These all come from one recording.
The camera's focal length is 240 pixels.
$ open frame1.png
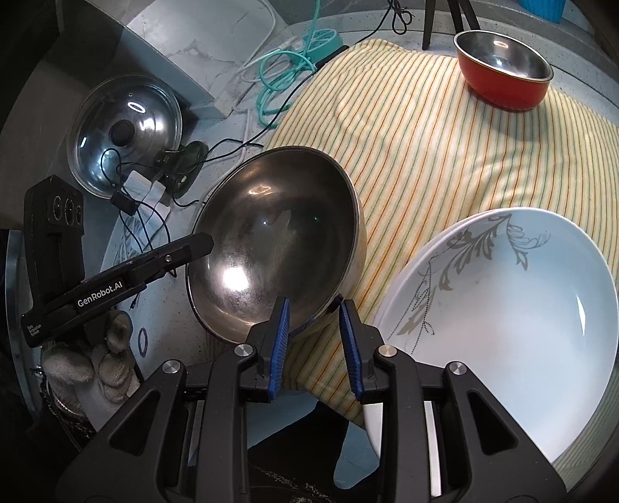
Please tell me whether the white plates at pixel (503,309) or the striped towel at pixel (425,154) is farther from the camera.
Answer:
striped towel
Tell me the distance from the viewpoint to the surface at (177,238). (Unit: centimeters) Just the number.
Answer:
38.3
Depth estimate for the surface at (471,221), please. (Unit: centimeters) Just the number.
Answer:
10.5
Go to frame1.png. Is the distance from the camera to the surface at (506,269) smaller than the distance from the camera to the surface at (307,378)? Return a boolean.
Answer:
true
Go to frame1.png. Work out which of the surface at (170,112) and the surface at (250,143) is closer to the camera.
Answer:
surface at (250,143)
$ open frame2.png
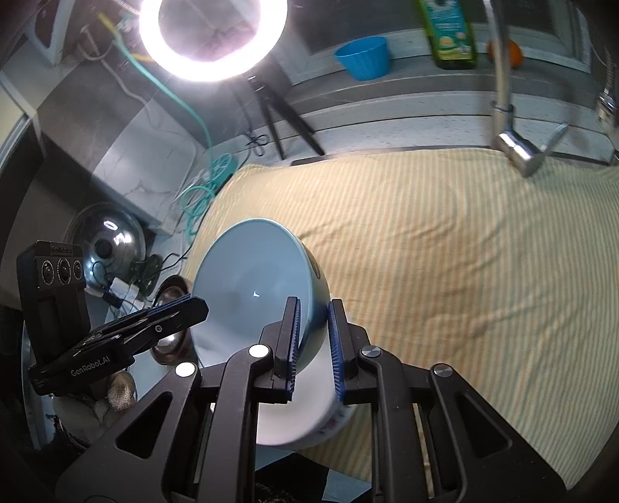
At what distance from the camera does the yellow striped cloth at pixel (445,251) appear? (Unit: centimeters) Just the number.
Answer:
22.9
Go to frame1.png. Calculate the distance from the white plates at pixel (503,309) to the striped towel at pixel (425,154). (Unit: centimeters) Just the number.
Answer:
14.4
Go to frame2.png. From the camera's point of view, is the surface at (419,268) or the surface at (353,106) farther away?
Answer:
surface at (353,106)
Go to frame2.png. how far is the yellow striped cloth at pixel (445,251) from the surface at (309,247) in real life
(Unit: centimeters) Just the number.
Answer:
17.3
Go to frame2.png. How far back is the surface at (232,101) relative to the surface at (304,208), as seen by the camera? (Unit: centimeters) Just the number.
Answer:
13.7
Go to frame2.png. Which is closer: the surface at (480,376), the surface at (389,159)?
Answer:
surface at (480,376)
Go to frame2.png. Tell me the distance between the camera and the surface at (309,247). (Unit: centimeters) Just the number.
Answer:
32.0
